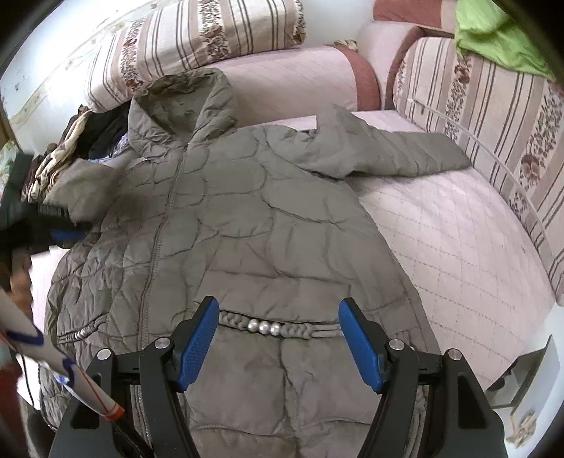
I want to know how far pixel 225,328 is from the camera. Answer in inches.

7.0 inches.

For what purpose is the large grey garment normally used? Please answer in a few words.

Keeping the wearer warm

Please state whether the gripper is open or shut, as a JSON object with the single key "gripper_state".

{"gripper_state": "open"}

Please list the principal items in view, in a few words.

Grey jacket, pink quilted bedding, striped cushions, green cloth, gripper fingers

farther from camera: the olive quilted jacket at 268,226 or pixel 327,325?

The olive quilted jacket at 268,226.

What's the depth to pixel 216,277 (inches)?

8.3 inches.

